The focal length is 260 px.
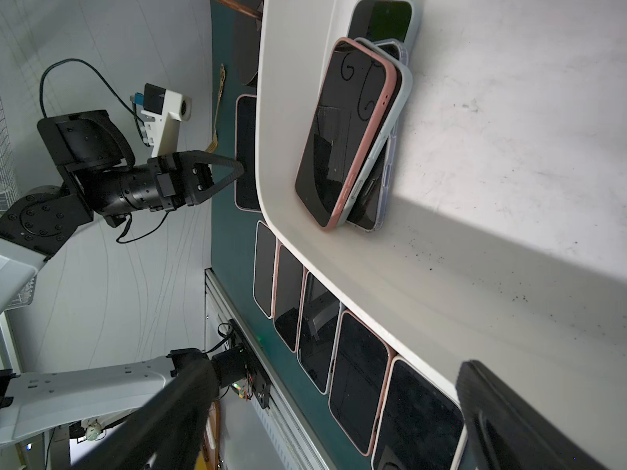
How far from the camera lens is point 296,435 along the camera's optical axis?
0.436 metres

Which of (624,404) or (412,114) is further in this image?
(412,114)

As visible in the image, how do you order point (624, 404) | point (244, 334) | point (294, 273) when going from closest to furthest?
point (624, 404)
point (294, 273)
point (244, 334)

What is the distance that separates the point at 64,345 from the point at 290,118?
776 mm

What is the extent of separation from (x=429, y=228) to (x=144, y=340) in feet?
2.734

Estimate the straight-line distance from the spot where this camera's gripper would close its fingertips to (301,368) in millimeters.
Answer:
343

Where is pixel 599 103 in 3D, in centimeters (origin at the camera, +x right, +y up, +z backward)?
(15.7, 6.7, -13.4)

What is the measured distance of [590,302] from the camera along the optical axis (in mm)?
144

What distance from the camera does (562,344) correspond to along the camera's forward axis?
151mm

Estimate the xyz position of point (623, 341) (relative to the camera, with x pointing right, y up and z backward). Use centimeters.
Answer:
(16.9, -5.4, -13.4)

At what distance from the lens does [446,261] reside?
8.12 inches

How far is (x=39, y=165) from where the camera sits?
54.6 centimetres

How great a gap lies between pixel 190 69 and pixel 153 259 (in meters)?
0.440

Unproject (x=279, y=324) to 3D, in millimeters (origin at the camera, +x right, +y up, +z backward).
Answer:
(-54, -138, -441)

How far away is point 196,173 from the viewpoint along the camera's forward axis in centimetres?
35.0

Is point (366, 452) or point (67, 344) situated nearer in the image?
point (366, 452)

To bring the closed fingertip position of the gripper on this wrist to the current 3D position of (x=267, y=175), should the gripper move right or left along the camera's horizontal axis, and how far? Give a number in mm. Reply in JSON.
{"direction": "left", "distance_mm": 55}

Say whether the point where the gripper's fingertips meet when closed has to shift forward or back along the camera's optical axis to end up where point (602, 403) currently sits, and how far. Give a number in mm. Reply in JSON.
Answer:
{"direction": "forward", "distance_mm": 25}

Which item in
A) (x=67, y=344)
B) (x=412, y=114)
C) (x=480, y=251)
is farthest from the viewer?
(x=67, y=344)

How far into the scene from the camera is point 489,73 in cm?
17.3

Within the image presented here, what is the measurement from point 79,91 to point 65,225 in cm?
35.6

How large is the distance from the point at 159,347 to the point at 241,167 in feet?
2.218

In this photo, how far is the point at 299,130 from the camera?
0.285m

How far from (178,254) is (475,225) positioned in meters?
0.725

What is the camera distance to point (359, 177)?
23.0 cm

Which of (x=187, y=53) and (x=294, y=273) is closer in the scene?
(x=294, y=273)

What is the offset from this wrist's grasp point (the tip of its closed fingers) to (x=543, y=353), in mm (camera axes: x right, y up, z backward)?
(130, -17, -53)
